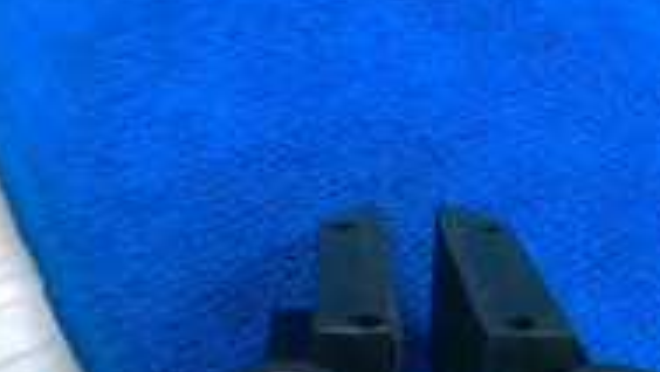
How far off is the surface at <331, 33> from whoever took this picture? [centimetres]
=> Close to 13.5 cm.
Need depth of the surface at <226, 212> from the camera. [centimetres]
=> I'd say 11.0 cm.
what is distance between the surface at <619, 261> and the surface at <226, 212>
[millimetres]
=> Around 65 mm.
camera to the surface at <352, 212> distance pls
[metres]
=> Roughly 0.097 m from the viewpoint.
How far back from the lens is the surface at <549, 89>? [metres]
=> Looks like 0.143 m.
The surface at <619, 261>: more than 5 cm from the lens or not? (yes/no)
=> yes
